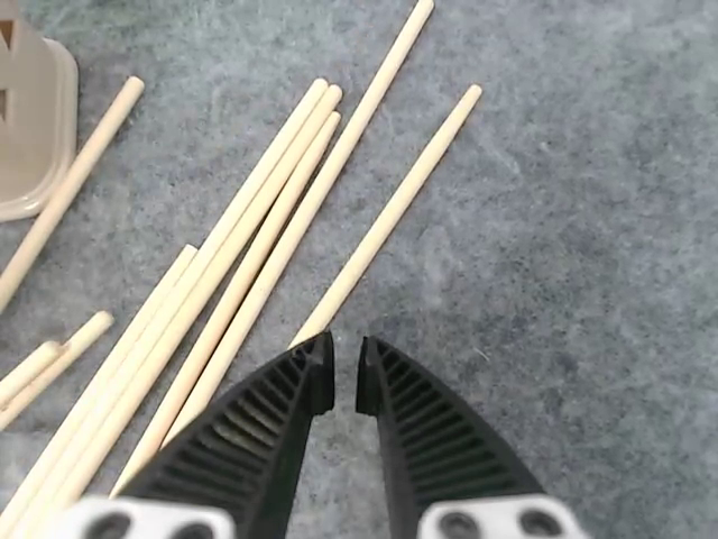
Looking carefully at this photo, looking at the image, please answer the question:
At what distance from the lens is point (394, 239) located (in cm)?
15.5

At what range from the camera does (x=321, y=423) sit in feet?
0.467

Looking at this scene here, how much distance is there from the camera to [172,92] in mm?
179

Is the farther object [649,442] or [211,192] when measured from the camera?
[211,192]

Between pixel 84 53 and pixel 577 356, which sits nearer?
pixel 577 356

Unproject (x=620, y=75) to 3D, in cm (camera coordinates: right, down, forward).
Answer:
(8.2, -5.8, 15.8)

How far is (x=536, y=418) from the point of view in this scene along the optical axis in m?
0.136

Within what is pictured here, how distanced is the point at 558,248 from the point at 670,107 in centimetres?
5.6

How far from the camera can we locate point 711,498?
125 mm

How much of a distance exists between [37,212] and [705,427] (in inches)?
8.16

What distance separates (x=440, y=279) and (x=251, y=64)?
0.328 ft

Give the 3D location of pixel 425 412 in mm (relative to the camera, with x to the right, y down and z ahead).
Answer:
(14, 29, 100)

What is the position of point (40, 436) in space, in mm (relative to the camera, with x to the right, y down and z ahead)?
(-93, 51, 151)

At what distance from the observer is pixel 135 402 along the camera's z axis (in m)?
0.147

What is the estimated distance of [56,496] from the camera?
0.463 feet

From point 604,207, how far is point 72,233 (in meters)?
0.167

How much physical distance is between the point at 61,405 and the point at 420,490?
122 mm

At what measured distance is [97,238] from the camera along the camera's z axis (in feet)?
0.551

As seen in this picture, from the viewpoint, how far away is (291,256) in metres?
0.157

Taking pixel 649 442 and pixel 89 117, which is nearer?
pixel 649 442
